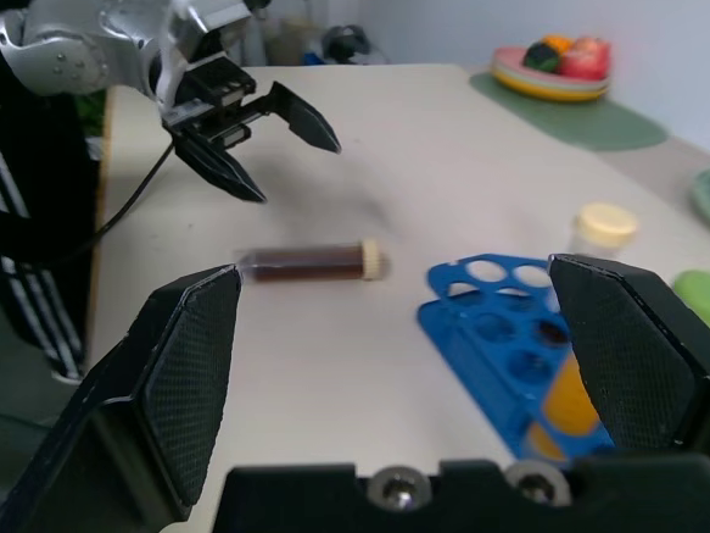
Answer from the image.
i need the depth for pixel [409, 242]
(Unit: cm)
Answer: 44.8 centimeters
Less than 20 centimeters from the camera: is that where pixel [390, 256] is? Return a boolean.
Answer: False
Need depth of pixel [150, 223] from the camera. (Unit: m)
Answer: 0.441 meters
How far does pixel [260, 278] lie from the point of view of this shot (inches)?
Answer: 15.1 inches
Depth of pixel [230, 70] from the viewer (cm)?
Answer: 34.0 centimeters
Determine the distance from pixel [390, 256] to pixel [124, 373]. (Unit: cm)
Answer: 37.1 centimeters
